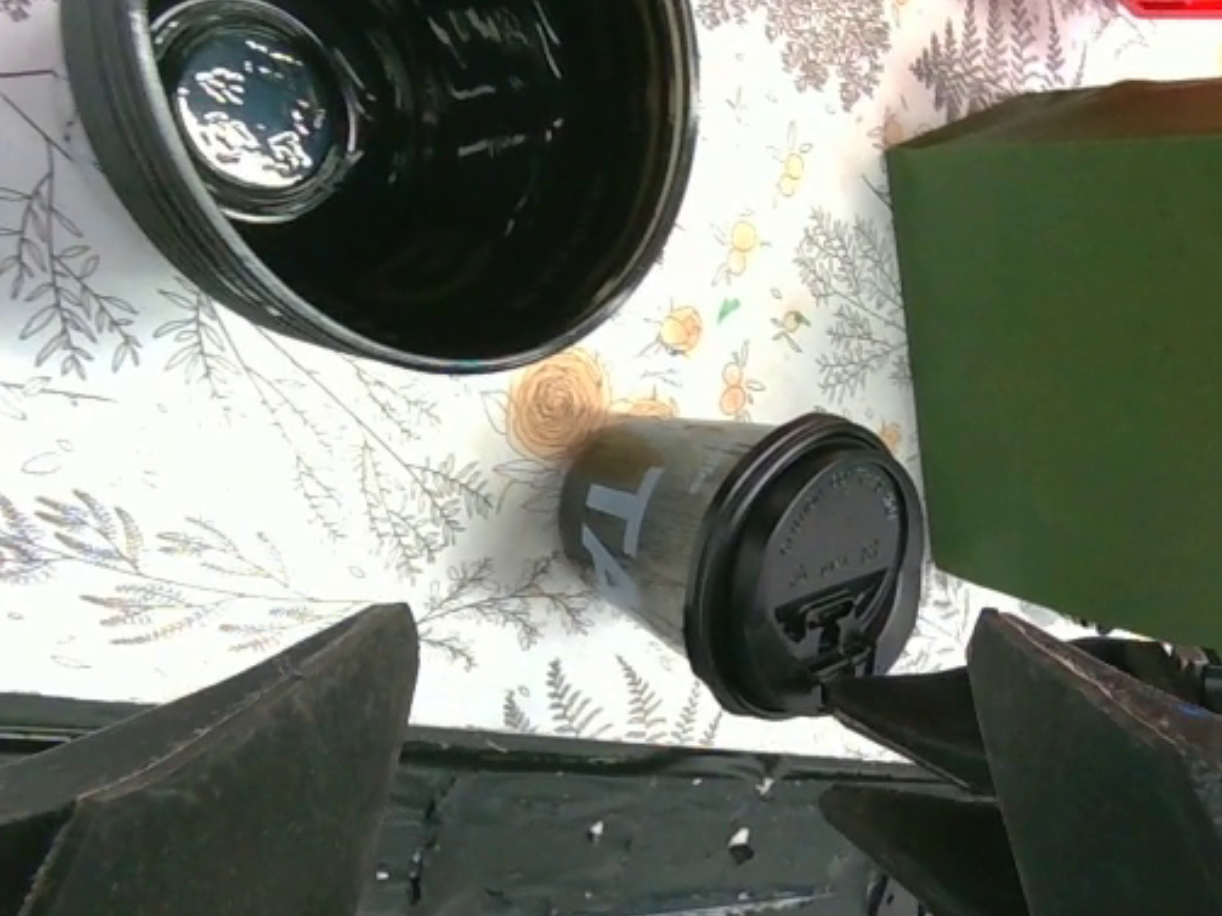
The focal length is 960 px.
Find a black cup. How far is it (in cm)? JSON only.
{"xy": [756, 545], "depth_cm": 24.7}
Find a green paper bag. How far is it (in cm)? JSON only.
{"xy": [1203, 302], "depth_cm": 31.9}
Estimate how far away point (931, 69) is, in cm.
40.2
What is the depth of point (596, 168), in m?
0.178
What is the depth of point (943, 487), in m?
0.458
